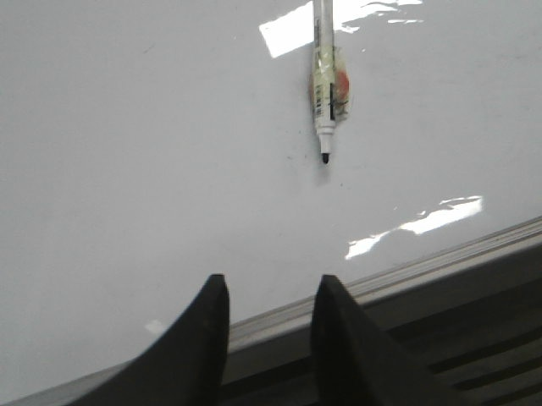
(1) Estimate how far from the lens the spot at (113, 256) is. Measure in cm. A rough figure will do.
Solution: Estimated at 33cm.
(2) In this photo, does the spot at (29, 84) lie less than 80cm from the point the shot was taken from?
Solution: yep
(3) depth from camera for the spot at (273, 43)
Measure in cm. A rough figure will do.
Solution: Its depth is about 33cm.
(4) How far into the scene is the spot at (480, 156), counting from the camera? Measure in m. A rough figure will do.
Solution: Roughly 0.30m.
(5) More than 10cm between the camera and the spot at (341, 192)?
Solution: yep
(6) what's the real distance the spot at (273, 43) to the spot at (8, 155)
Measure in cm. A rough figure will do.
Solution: The distance is about 24cm.
